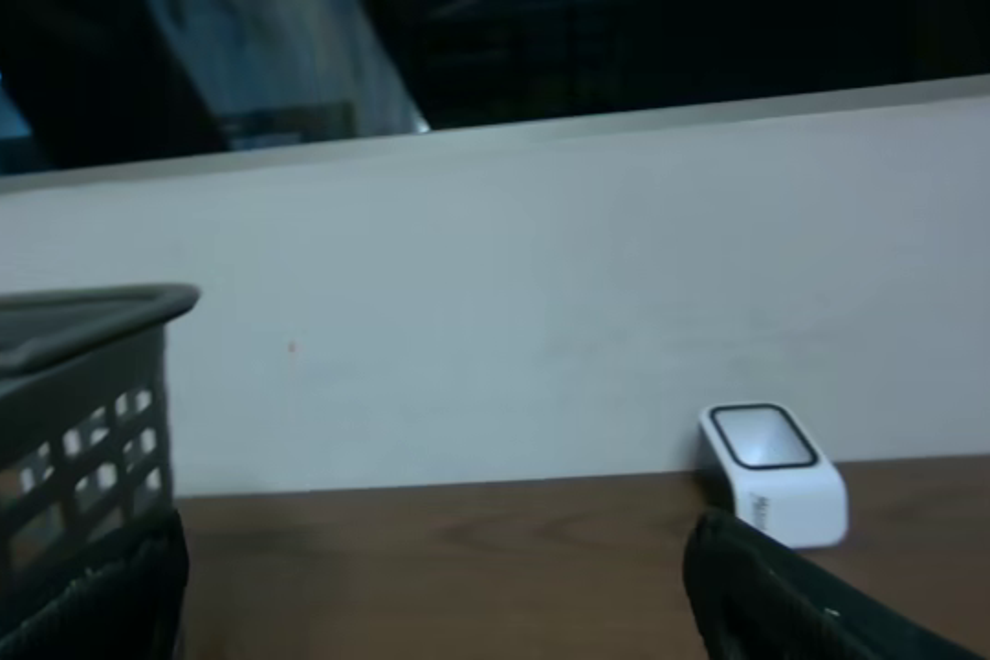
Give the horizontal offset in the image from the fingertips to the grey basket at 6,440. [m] left by 0.141m
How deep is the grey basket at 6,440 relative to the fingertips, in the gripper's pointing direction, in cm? 9.0cm
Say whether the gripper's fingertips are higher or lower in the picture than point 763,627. higher
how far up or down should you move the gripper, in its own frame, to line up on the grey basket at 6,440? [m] down by 0.047m
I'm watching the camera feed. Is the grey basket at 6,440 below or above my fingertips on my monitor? above
